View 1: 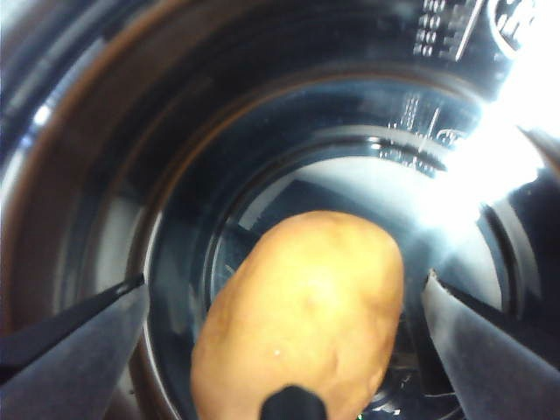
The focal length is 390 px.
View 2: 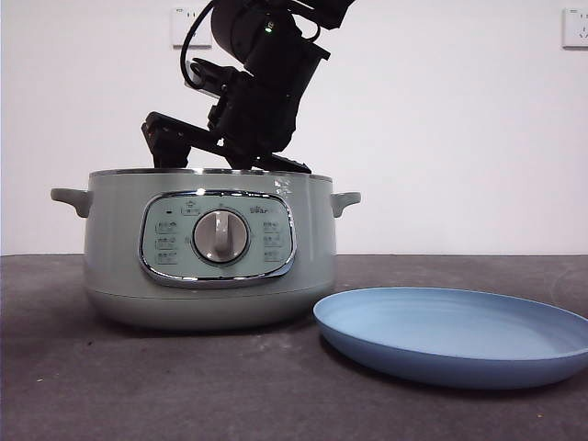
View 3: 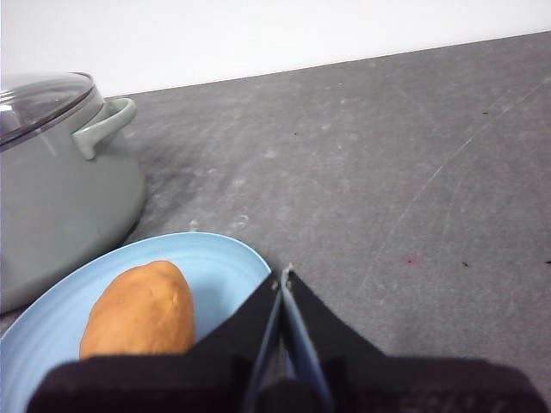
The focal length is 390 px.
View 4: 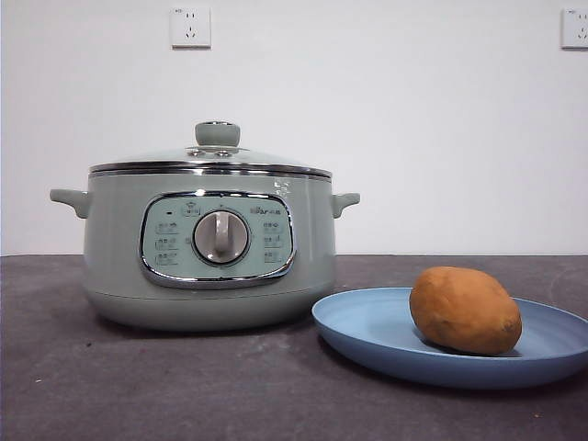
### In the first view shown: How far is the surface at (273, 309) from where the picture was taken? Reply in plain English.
Seen from the camera, the surface at (273, 309) lies at a depth of 11.0 cm.

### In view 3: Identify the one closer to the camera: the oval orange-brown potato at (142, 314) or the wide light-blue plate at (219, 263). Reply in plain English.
Of the oval orange-brown potato at (142, 314) and the wide light-blue plate at (219, 263), nearest the camera position is the oval orange-brown potato.

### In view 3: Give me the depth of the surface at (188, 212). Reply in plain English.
The depth at the surface at (188, 212) is 40.8 cm.

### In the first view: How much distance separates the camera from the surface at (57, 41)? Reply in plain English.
The distance between the lens and the surface at (57, 41) is 11.2 cm.

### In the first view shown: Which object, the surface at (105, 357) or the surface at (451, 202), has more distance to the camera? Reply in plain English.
As for the surface at (105, 357) and the surface at (451, 202), the farther away is the surface at (451, 202).

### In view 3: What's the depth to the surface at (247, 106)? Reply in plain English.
In camera coordinates, the surface at (247, 106) has a depth of 63.2 cm.

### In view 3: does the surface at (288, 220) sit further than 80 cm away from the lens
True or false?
false

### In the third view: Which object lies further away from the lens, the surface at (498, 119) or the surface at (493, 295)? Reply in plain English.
As for the surface at (498, 119) and the surface at (493, 295), the farther away is the surface at (498, 119).

